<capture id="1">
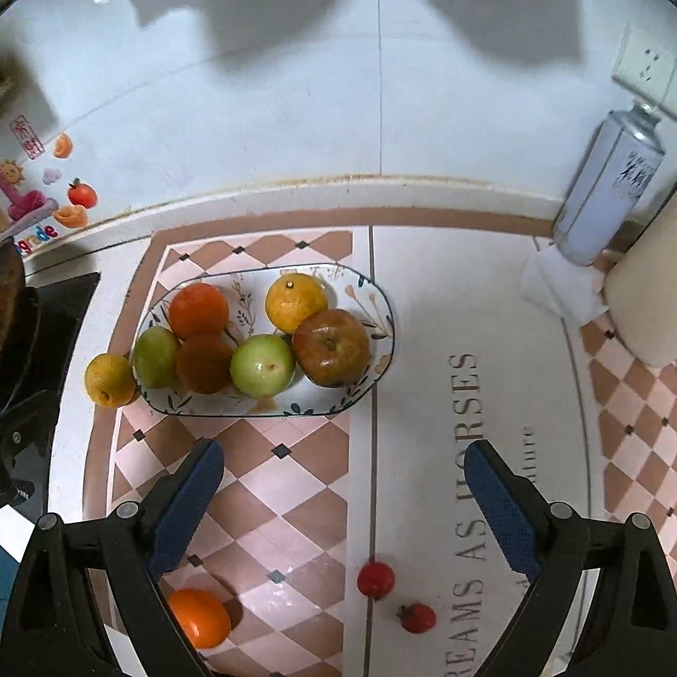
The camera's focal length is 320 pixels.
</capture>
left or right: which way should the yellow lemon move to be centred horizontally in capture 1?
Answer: right
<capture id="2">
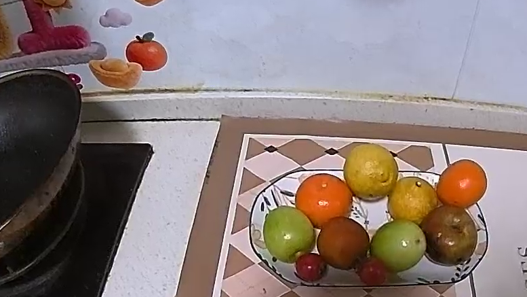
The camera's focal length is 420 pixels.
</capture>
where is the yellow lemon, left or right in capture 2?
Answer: right
